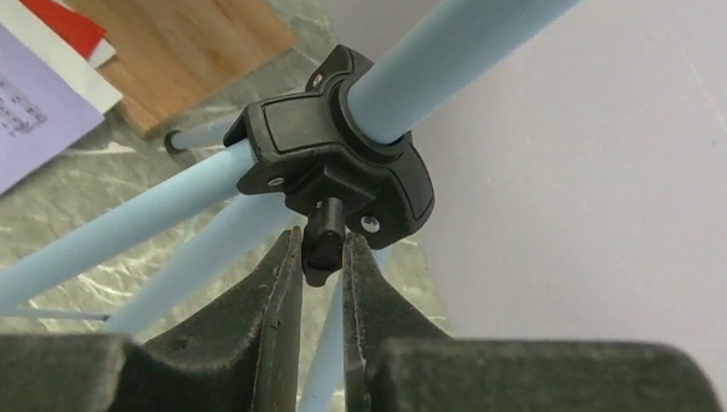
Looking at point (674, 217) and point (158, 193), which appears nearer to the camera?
point (158, 193)

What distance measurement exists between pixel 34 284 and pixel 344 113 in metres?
0.112

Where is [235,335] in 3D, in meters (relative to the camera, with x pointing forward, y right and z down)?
(0.079, -0.019, 0.019)

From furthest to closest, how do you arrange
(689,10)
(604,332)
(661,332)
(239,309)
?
(604,332) > (661,332) > (689,10) > (239,309)

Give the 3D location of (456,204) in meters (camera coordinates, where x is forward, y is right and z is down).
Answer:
(0.551, 0.093, -0.002)

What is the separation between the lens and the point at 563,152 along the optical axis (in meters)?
0.473

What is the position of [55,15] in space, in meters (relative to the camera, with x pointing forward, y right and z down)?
(0.408, -0.244, -0.150)

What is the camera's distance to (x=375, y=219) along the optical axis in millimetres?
156

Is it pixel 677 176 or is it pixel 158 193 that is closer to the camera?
pixel 158 193

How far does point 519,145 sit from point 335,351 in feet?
1.150

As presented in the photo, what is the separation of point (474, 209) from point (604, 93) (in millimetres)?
160

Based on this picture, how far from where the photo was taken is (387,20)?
23.44 inches

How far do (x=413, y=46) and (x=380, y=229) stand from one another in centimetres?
5.5

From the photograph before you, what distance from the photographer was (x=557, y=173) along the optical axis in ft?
1.567

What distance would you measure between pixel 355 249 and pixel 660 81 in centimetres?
38.2

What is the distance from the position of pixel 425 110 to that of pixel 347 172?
0.085 ft

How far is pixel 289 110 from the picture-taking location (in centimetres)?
13.9

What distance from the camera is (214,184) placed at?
0.145 m

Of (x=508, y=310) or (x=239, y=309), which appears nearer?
(x=239, y=309)

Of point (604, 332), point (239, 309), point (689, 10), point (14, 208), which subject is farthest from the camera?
point (604, 332)

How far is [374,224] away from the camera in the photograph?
0.157 metres

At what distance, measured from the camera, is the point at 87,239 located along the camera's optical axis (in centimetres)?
15.8

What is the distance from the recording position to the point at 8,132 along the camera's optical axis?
1.183 feet
